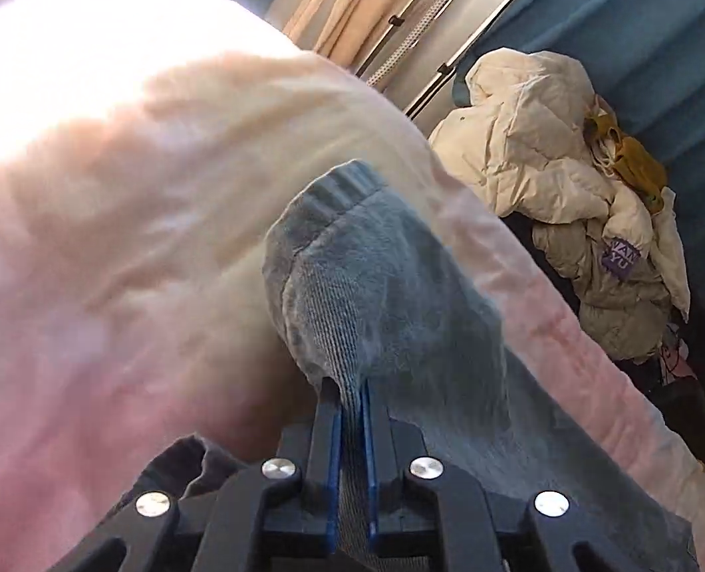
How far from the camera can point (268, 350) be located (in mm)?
200

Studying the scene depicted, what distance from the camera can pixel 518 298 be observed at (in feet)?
1.154

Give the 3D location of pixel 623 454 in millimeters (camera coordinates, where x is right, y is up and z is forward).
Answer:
(339, -210, 395)

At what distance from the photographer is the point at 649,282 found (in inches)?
32.99

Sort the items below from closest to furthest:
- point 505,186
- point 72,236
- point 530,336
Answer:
1. point 72,236
2. point 530,336
3. point 505,186

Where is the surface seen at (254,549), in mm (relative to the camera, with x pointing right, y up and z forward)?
(-16, -44, 56)

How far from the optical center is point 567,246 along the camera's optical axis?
81.7 centimetres

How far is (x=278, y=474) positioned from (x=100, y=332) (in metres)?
0.132

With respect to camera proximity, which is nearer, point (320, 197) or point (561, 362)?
point (320, 197)

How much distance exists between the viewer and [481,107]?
0.799 meters

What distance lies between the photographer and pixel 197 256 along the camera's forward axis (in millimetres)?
200

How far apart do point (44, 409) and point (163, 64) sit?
0.223 metres

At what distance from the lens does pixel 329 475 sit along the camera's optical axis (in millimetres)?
79

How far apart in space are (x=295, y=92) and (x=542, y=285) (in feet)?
0.969

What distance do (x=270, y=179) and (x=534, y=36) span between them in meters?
1.147

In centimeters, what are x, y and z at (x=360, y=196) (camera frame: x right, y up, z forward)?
(0.3, 3.8, 17.0)

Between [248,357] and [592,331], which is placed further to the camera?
[592,331]

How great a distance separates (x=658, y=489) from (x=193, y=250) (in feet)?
2.121

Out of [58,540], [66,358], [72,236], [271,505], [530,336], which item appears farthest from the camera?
[530,336]

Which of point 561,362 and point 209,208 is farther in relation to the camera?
point 561,362

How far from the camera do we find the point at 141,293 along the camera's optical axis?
0.582 ft

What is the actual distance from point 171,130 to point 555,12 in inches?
47.08

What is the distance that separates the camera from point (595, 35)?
88.6 cm
